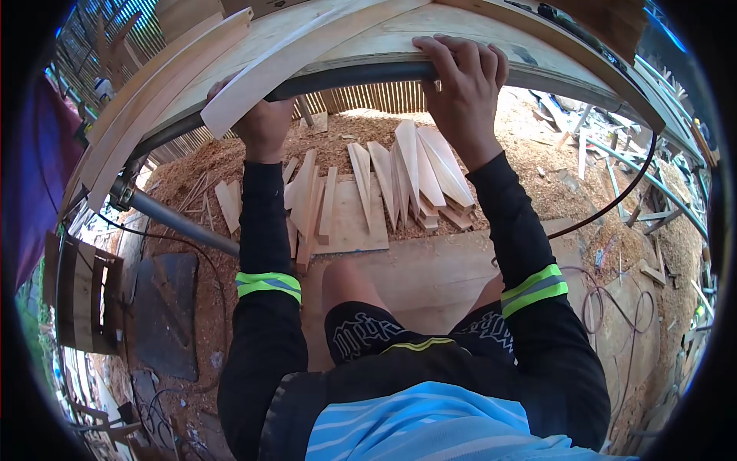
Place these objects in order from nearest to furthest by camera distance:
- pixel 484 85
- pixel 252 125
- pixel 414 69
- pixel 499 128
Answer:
pixel 484 85 < pixel 414 69 < pixel 252 125 < pixel 499 128

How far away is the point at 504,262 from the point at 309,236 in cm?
83.7

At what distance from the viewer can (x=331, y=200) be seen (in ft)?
3.71

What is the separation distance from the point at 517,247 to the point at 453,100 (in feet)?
0.70

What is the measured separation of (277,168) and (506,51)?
13.92 inches

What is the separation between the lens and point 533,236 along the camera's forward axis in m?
0.26

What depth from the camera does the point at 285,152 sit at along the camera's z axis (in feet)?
4.50

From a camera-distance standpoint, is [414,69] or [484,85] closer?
[484,85]

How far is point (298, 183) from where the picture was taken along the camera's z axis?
110.5cm

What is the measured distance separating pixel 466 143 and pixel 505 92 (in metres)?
2.05

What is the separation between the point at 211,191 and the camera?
48.85 inches

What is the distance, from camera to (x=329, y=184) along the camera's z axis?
1.16m

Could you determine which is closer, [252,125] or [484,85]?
[484,85]

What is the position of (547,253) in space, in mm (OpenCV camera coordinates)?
(264, 47, 264)

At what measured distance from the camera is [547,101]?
59.97 inches

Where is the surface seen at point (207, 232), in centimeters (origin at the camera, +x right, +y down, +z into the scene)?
(-41.9, 2.9, 52.6)

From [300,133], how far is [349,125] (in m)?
0.32

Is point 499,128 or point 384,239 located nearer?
point 384,239

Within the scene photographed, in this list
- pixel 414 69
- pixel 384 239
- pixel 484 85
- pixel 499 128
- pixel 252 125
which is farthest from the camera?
pixel 499 128

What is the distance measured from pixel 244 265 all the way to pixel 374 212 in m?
0.77

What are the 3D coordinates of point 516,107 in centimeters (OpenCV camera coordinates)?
(133.7, -100.6, 158.3)

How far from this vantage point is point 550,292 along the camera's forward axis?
0.775ft

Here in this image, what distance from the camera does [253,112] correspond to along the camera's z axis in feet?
0.79
